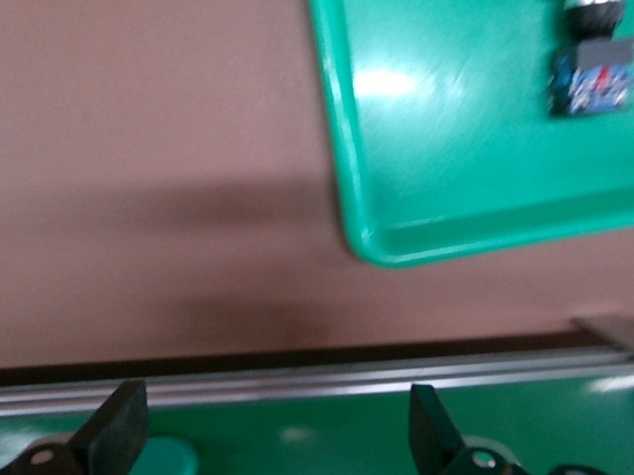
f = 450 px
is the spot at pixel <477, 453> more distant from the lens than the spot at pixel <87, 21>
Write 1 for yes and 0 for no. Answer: 0
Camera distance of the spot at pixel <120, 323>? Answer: 0.300 m
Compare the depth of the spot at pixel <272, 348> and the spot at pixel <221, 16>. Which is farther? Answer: the spot at pixel <272, 348>
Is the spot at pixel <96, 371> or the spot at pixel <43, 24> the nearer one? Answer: the spot at pixel <43, 24>
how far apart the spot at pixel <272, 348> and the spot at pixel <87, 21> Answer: 0.236 m
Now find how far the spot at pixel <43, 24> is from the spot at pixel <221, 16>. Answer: 0.105 m
